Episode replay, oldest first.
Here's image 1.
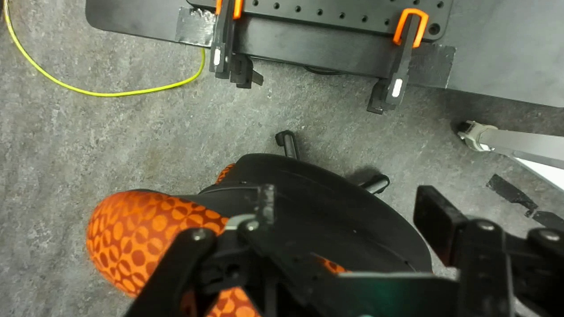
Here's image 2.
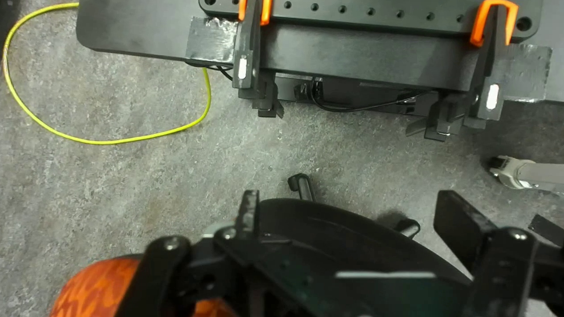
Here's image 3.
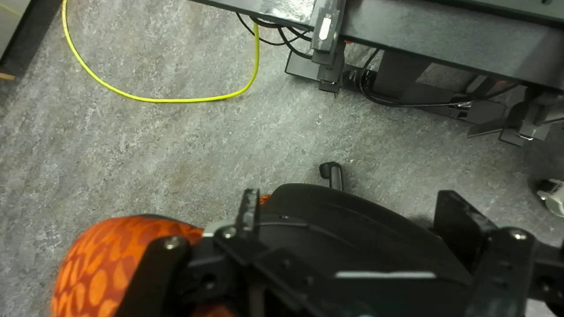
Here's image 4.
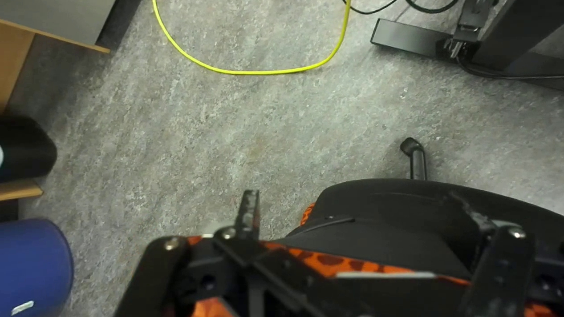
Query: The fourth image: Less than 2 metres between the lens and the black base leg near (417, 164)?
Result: Yes.
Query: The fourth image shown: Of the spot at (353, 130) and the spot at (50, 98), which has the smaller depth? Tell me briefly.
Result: The spot at (353, 130) is closest.
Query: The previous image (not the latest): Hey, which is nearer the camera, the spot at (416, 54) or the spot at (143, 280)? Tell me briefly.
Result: That would be the spot at (143, 280).
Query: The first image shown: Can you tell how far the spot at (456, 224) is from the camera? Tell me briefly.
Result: 0.13 metres, roughly.
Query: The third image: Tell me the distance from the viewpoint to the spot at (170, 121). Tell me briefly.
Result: Around 1.15 metres.
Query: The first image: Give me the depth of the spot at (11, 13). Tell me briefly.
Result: I'd estimate 1.26 metres.
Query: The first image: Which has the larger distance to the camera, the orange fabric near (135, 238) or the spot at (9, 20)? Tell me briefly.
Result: It would be the spot at (9, 20).
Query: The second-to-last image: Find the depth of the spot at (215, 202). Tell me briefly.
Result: Around 1.11 metres.
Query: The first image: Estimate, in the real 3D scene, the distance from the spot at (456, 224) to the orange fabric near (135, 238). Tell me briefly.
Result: approx 0.22 metres
